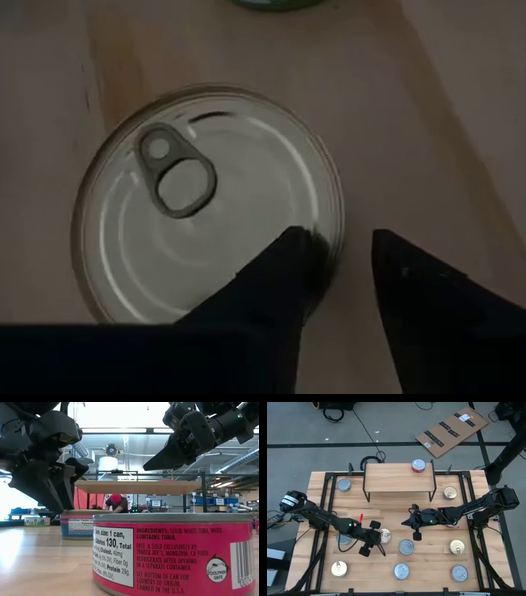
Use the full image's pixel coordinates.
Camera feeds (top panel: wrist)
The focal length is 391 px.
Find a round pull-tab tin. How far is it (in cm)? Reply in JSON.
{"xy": [210, 203], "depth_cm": 12.3}
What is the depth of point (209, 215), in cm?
12.3
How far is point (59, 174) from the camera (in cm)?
17.3
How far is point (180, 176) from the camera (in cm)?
12.4
